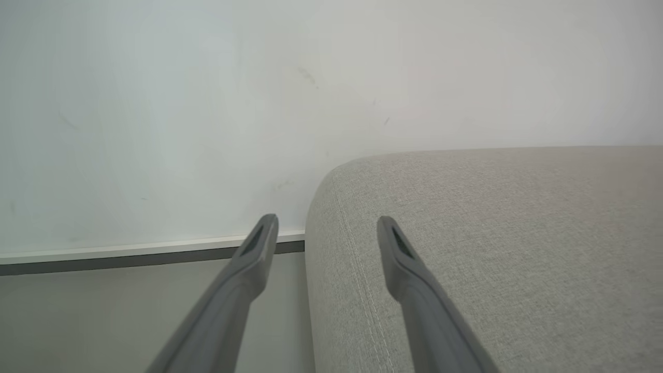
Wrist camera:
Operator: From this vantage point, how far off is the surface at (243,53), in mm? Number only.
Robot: 404
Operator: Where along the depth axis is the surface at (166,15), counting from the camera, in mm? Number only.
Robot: 359
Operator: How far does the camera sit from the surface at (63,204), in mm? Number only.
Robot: 503
